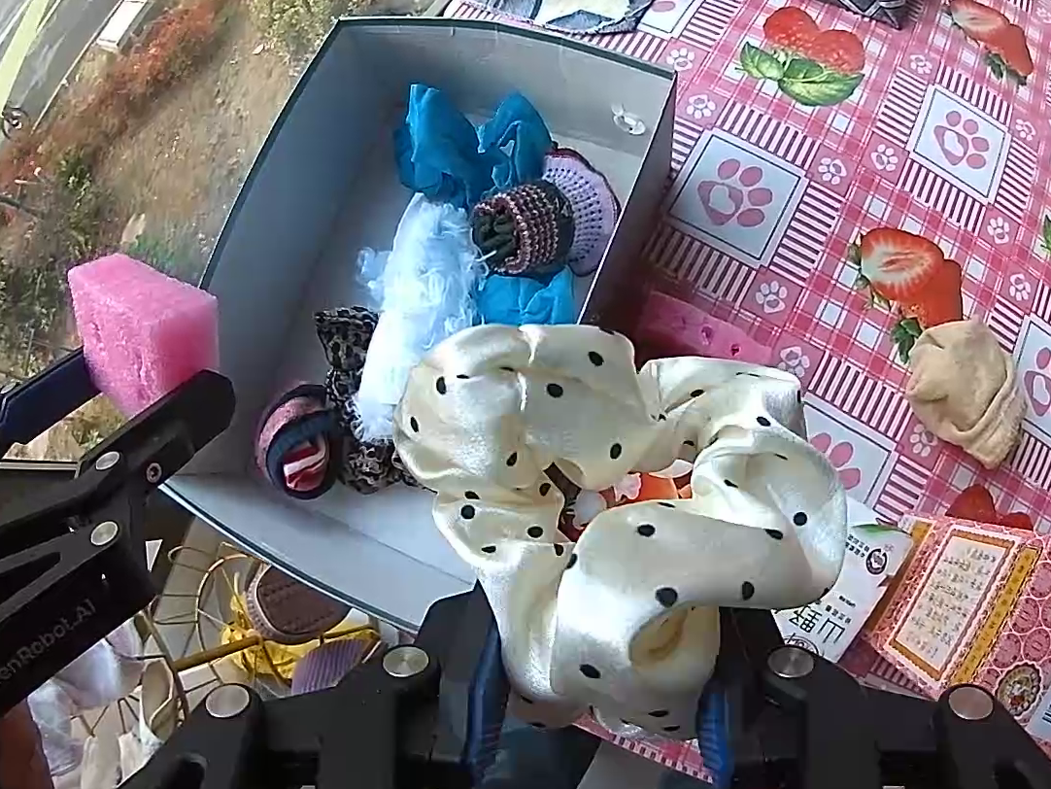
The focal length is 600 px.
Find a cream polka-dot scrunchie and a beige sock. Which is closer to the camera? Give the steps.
Cream polka-dot scrunchie: at (607, 622), depth ≈ 7.4 cm
Beige sock: at (964, 394), depth ≈ 28.4 cm
Comparison: 7.4 < 28.4
Answer: cream polka-dot scrunchie
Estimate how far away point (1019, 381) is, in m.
0.31
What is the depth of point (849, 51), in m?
0.34
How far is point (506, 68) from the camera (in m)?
0.30
